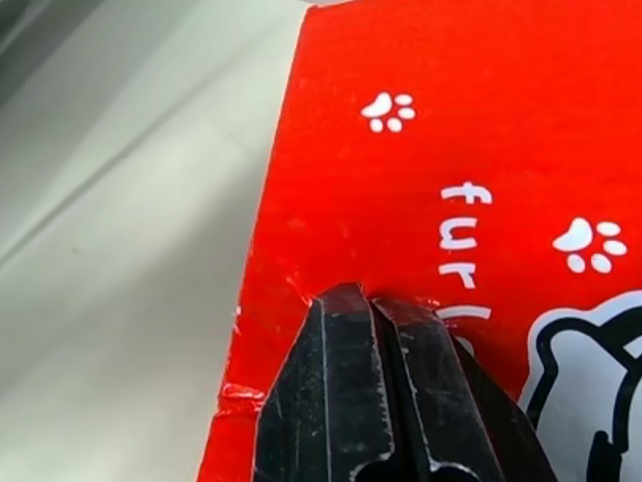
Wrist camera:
camera proximity the surface at x=338, y=420 vs the surface at x=531, y=16 ... surface at x=338, y=420
front-most of the surface at x=167, y=316, the surface at x=235, y=386 ... surface at x=235, y=386
measured depth of the surface at x=519, y=110 (cm) ... 12.0
camera depth of the surface at x=446, y=78 (cm) ... 13.0
the surface at x=460, y=214 depth value (cm) ... 11.4
measured distance the surface at x=446, y=78 to the surface at x=338, y=420 (cm) ... 8.7
measured distance the surface at x=519, y=110 to the surface at x=235, y=386 (cm) ... 7.4
